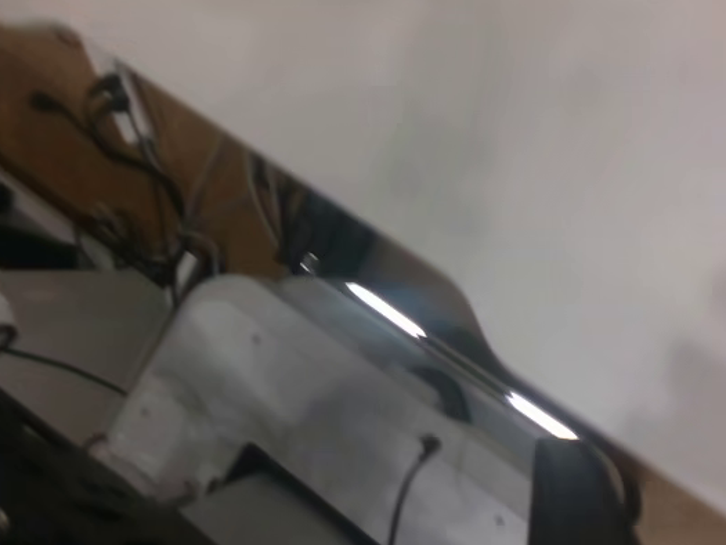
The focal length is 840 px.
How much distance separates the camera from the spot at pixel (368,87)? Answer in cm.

47.4cm

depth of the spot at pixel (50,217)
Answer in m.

1.708m

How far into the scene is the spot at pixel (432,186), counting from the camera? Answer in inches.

18.1in

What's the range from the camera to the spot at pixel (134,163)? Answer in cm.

169.2cm

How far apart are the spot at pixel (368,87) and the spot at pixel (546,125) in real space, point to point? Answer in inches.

4.0in

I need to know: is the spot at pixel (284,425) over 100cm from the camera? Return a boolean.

false

